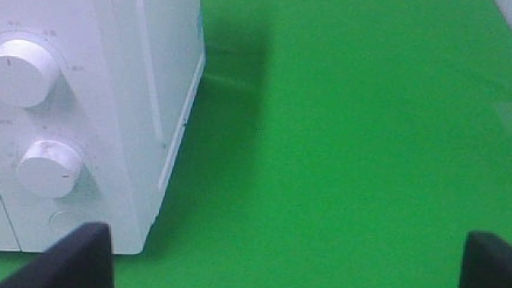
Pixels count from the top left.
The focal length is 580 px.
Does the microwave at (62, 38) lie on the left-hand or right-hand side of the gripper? Left.
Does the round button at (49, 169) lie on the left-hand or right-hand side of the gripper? Left.
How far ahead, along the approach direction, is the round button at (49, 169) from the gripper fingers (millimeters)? 234 mm.
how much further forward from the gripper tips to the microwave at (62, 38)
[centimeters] 22.7 cm.
